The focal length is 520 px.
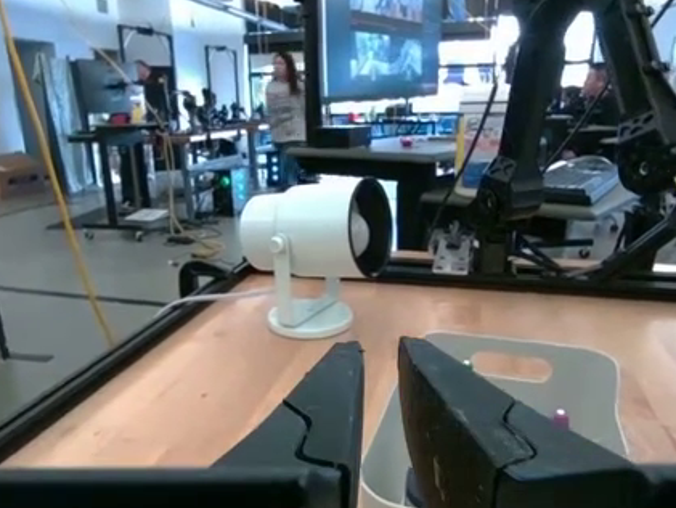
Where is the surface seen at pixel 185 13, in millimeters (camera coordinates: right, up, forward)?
(-1404, 2205, 4753)

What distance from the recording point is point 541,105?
65.2cm

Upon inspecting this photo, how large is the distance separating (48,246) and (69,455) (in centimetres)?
397.6

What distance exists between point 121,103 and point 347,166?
334.5 centimetres

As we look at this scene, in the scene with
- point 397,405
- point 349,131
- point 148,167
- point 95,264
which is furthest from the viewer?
point 148,167

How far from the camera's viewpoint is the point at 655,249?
68.0 cm

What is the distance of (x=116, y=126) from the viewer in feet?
12.497

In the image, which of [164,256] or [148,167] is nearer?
[164,256]

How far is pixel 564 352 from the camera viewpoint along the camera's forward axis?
1.246ft

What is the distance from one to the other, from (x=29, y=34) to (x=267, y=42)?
205.7 centimetres

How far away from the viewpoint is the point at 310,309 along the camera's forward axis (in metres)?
0.629

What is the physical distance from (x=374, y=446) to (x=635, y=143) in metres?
0.417

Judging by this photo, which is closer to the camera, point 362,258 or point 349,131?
point 362,258

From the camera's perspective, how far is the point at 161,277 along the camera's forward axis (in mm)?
3159

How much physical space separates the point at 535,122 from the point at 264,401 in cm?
47.5

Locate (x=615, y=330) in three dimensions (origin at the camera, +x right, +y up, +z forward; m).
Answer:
(0.318, -0.087, 0.599)

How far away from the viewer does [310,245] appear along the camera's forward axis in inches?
21.47

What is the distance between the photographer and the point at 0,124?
15.068 feet

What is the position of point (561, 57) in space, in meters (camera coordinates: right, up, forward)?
(0.267, 0.236, 0.629)

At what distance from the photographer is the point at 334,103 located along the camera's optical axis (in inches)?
49.81

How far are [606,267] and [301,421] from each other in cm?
73.4

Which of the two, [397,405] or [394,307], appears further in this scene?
[394,307]

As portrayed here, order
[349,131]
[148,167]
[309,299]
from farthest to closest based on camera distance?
1. [148,167]
2. [349,131]
3. [309,299]
